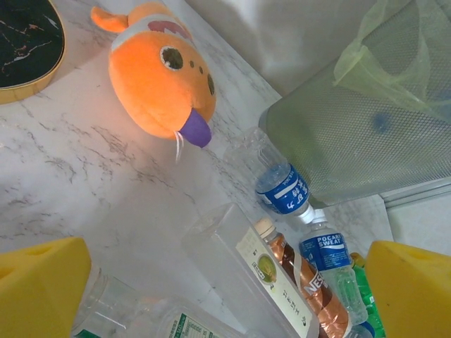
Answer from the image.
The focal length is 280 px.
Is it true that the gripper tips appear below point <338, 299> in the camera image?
no
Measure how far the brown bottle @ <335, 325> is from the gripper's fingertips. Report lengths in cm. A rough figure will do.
approx. 30 centimeters
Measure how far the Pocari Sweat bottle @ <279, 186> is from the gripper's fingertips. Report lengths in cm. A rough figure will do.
approx. 28 centimeters
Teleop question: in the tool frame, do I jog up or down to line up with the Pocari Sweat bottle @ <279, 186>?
down
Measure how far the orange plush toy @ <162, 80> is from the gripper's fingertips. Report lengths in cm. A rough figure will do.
approx. 18 centimeters
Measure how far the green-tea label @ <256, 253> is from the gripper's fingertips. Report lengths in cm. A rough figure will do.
approx. 18 centimeters
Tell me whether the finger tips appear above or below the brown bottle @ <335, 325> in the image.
above
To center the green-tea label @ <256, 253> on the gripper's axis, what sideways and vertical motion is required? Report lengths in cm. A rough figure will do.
3 centimeters to the right / 13 centimeters down
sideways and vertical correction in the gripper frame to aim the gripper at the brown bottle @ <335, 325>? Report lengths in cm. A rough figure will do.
13 centimeters to the right / 25 centimeters down
